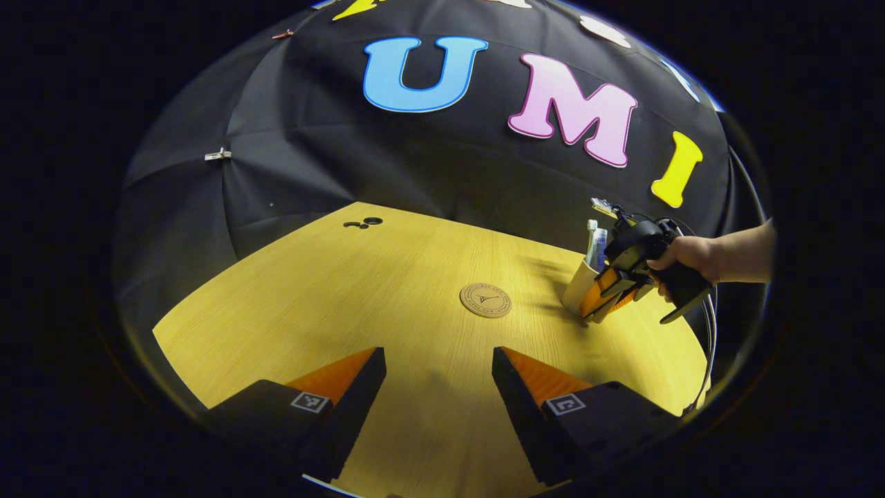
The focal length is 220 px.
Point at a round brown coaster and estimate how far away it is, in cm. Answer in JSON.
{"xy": [485, 301], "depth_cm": 33.4}
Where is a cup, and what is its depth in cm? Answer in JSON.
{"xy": [576, 284], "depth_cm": 33.4}
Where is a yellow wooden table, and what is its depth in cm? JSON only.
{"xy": [359, 291], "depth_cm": 30.6}
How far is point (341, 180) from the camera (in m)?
0.572
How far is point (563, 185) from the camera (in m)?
0.496
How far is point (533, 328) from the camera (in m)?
0.288
